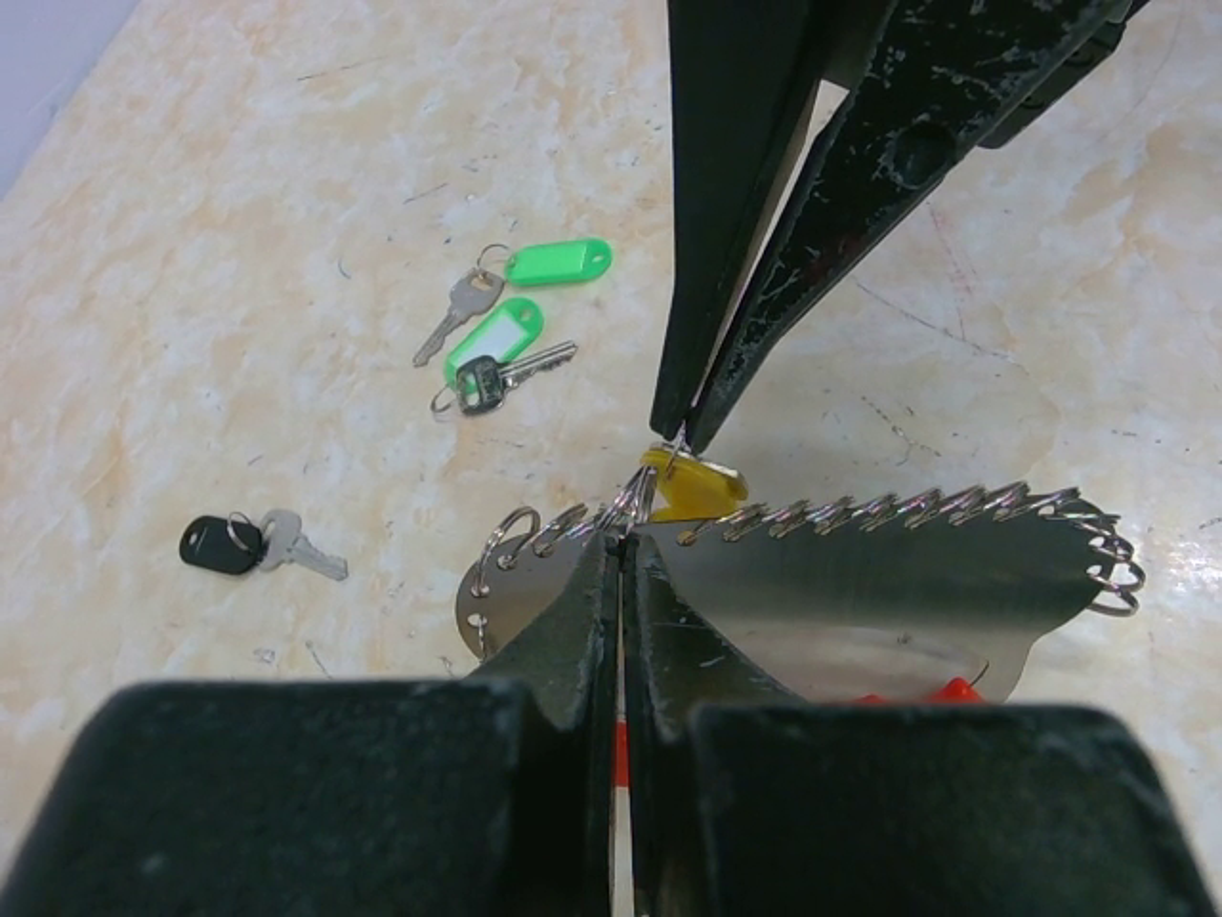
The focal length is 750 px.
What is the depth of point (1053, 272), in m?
0.249
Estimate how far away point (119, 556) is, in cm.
33.2
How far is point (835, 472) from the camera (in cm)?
24.4
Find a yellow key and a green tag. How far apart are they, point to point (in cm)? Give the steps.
Yellow key: pixel (697, 488), depth ≈ 16.3 cm
Green tag: pixel (562, 262), depth ≈ 31.3 cm
Difference across the image ≈ 9.8 cm
Depth difference = 31.3 − 16.3 = 15.0 cm
Total distance = √(difference across the image² + depth difference²) = √(9.8² + 15.0²) = 17.9 cm
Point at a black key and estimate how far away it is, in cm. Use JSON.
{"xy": [205, 545], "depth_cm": 31.2}
